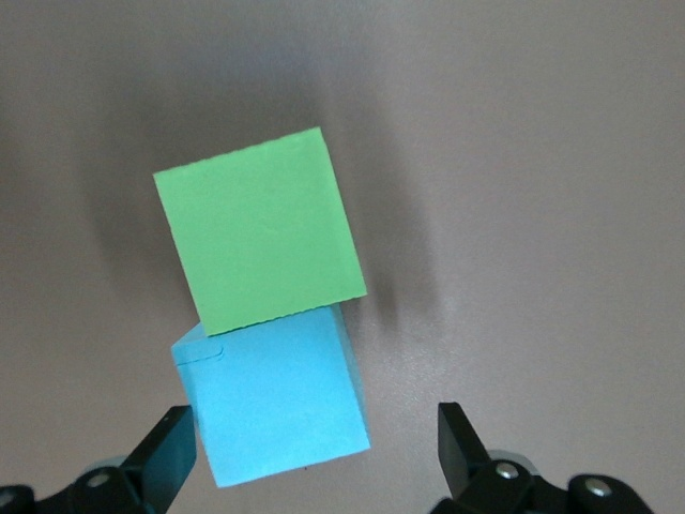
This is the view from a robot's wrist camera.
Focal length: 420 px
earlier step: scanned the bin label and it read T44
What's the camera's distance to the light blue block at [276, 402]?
146 mm

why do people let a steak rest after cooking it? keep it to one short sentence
resting helps the meat hold on to its juices when you cut it.

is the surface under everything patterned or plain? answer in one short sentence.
it's a plain greyish surface with no obvious pattern.

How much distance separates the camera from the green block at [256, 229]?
138 mm

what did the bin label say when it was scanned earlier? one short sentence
the bin label read T44.

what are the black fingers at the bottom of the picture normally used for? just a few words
gripping and picking things up

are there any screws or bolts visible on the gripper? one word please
yes

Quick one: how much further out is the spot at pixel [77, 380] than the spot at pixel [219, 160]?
75 mm

